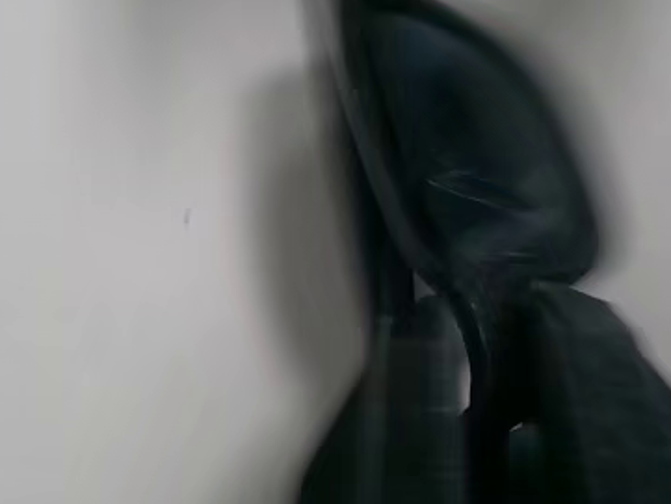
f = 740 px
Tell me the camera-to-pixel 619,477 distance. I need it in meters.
0.060

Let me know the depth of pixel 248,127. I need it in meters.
0.126

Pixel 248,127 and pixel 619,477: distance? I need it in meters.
0.087

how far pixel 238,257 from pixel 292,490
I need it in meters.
0.037

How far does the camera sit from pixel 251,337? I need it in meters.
0.111

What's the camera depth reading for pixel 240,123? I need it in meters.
0.127

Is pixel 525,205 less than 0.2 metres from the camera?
yes

